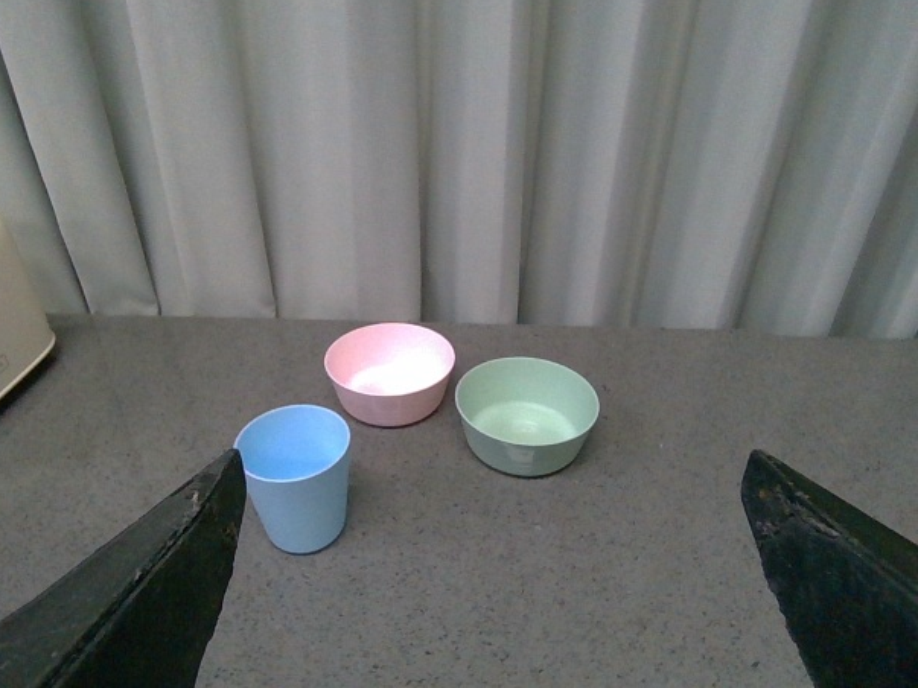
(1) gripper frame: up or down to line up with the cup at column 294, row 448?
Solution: down
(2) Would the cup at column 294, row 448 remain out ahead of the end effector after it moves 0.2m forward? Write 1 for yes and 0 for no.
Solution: 1
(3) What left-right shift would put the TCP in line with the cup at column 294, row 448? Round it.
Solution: 11cm left
